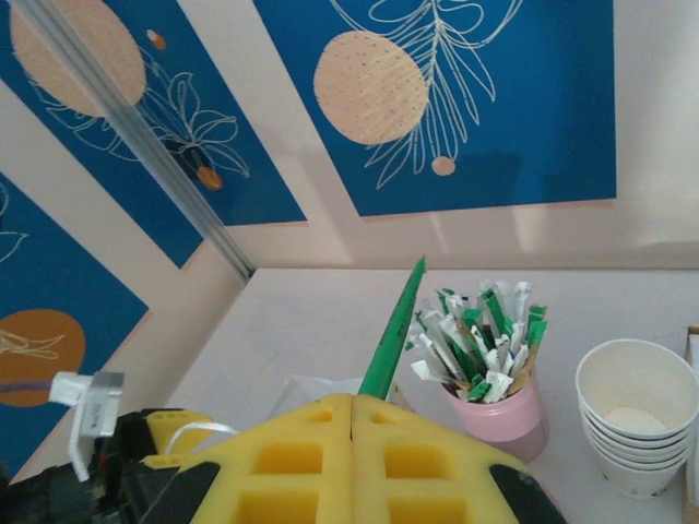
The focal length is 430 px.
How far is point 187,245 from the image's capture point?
38.30 inches

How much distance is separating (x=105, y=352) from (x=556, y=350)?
0.786 m

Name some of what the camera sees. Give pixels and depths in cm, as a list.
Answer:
- green straw [395,322]: 15.7 cm

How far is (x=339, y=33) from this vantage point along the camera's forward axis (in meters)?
0.567

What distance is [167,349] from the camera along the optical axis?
92.5 cm

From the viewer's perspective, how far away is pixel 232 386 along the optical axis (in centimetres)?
81.8

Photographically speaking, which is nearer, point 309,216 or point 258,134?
point 258,134

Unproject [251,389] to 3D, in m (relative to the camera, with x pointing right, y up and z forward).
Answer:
(-0.177, -0.235, 0.792)

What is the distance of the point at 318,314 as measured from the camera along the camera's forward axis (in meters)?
0.861

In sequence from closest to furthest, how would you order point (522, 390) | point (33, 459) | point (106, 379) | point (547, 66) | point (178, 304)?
1. point (106, 379)
2. point (522, 390)
3. point (547, 66)
4. point (33, 459)
5. point (178, 304)

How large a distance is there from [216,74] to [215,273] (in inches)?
19.38

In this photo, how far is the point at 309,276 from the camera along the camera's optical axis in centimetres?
96.0

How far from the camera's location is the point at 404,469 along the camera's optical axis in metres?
0.073

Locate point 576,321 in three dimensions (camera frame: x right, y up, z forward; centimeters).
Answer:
(33.6, -8.7, 62.6)

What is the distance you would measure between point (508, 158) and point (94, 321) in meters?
0.770

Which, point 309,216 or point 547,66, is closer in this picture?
point 547,66

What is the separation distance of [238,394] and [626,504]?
60.7 cm

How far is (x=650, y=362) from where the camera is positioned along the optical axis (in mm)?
383
